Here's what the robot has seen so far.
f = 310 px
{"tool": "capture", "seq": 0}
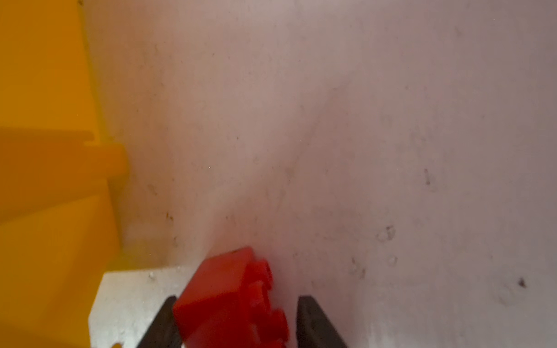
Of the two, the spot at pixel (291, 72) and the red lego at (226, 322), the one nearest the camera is the red lego at (226, 322).
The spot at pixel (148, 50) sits 0.10 m from the camera.
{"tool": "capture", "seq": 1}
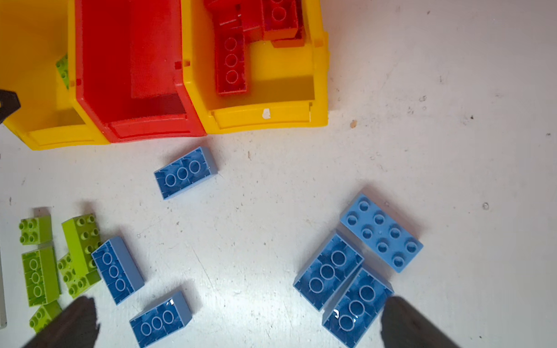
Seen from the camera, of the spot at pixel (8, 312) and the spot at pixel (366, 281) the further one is the spot at pixel (8, 312).
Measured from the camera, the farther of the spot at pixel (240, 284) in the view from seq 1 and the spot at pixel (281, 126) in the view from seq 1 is the spot at pixel (240, 284) in the view from seq 1.
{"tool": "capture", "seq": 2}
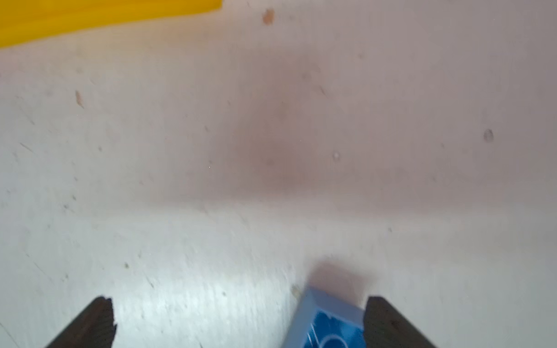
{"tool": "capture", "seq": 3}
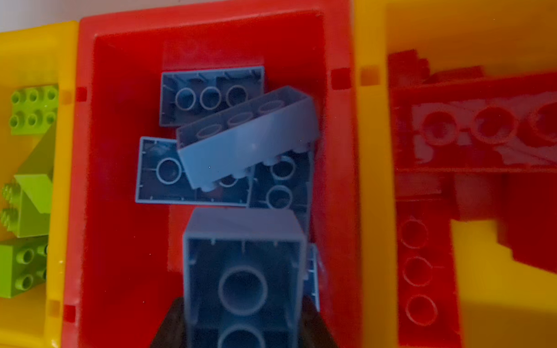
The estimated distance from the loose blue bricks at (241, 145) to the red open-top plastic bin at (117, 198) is 0.07 m.
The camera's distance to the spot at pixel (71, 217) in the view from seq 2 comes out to 0.16 m.
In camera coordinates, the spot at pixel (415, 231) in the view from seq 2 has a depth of 0.18 m.
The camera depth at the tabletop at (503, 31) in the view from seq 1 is 0.29 m.
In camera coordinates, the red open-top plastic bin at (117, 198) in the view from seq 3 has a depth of 0.15 m.
